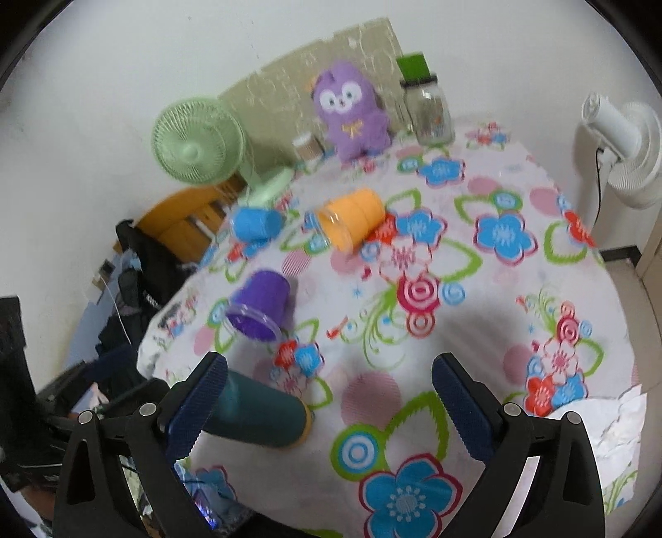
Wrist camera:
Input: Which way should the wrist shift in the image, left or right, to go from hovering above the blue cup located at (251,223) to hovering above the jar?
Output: right
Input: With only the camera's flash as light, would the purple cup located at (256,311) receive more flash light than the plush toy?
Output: yes
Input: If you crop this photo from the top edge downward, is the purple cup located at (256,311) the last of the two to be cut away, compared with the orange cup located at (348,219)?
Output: yes
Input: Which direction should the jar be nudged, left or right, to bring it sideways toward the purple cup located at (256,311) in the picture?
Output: left
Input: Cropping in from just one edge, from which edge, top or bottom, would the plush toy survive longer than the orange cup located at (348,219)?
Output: bottom
